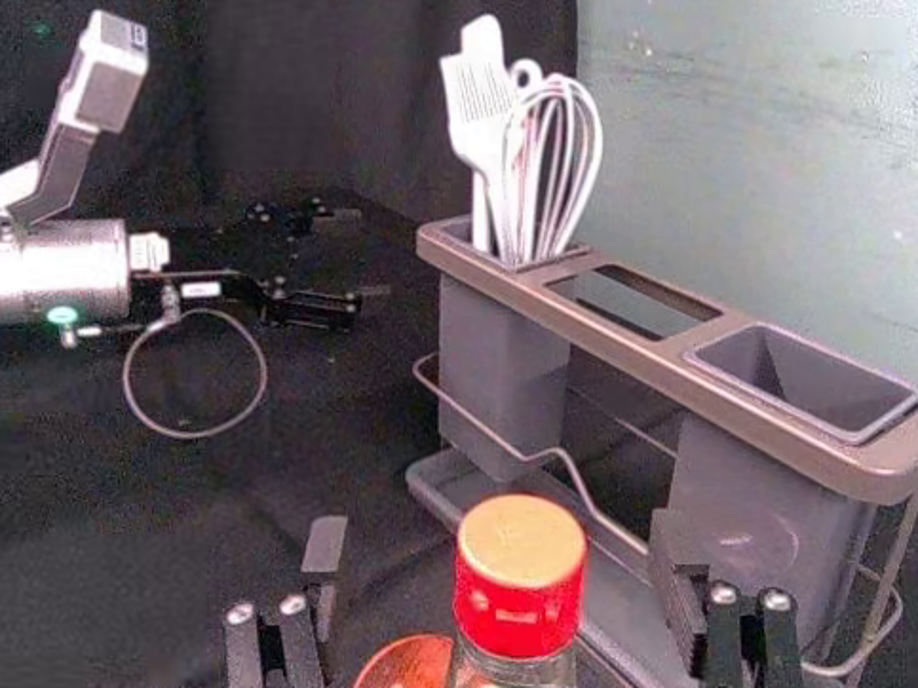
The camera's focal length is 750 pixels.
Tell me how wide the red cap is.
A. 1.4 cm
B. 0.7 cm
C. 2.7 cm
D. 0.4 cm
C. 2.7 cm
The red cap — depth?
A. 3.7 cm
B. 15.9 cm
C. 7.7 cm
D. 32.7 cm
B. 15.9 cm
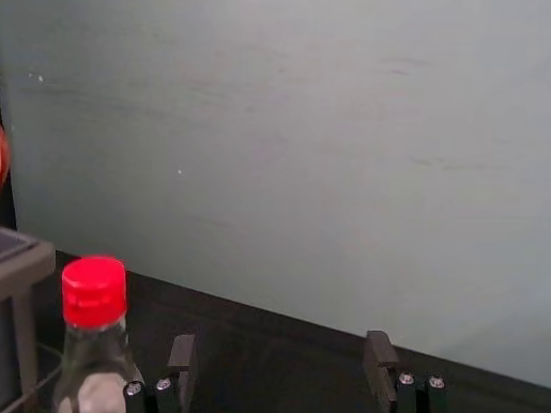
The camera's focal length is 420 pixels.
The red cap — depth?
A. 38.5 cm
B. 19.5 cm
B. 19.5 cm
